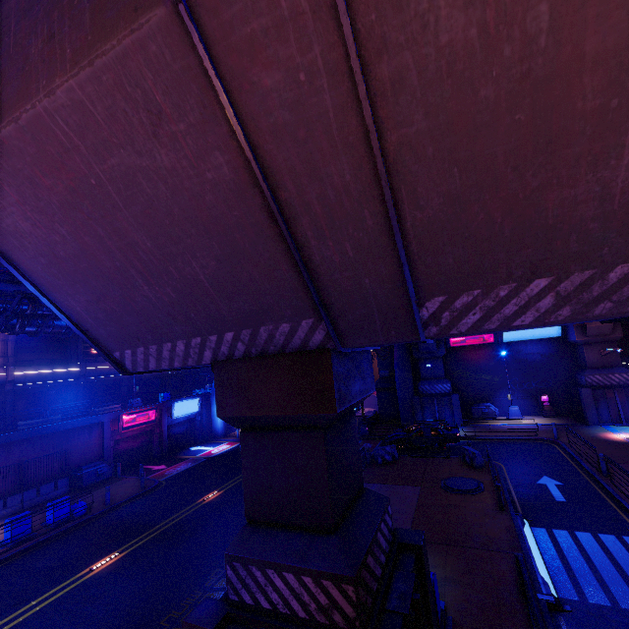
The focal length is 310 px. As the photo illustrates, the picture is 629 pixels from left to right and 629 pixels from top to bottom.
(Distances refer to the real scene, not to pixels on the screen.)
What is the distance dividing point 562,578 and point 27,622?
1708 centimetres

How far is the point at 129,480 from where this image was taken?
2269 cm

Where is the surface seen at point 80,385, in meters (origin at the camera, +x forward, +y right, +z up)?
(28.80, -21.46, -6.52)

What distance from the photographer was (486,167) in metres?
3.37

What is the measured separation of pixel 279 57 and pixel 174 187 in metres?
2.13

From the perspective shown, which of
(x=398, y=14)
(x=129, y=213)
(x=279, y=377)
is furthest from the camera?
(x=279, y=377)

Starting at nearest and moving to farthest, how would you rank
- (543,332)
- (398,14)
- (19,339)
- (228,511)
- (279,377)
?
(398,14), (279,377), (228,511), (19,339), (543,332)

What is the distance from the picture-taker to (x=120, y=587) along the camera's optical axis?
11.4m

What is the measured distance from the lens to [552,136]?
308cm

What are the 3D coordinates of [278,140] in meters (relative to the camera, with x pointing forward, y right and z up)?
(3.65, -0.42, 2.02)

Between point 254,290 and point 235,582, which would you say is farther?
point 235,582

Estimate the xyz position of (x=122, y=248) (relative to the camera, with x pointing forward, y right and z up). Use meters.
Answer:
(5.25, -3.21, 1.11)

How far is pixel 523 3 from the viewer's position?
8.45ft

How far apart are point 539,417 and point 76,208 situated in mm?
34950

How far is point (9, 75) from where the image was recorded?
14.3 ft

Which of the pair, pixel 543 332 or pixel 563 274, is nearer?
pixel 563 274

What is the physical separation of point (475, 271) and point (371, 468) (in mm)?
18999

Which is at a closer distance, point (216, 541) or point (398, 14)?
point (398, 14)

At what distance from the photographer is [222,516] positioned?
16.1m

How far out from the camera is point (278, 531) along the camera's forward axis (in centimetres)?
620

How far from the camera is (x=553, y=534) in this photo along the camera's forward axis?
11.9 m

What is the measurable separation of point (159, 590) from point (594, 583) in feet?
45.9

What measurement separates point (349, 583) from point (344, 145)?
259 inches
